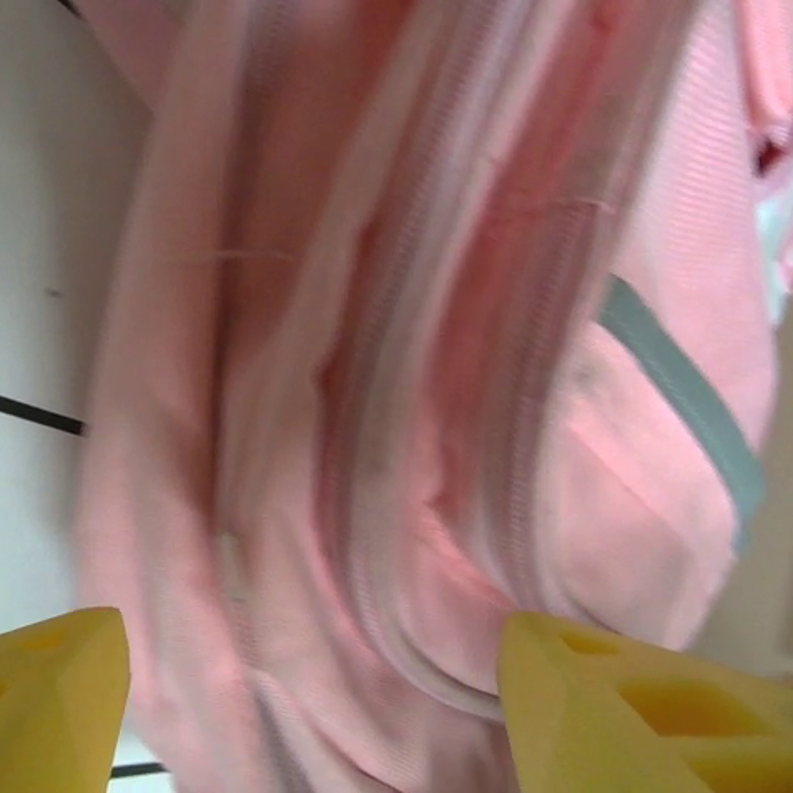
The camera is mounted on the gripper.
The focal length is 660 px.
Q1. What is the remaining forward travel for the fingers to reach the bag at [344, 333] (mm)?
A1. Roughly 48 mm.

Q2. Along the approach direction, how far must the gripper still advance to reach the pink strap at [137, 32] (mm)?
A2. Roughly 124 mm.

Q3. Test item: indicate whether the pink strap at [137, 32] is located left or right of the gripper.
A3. Left.

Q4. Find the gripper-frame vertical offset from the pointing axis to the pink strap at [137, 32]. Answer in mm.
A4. 83 mm up.

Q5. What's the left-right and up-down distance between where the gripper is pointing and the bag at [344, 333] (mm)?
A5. 6 mm to the right, then 29 mm up.

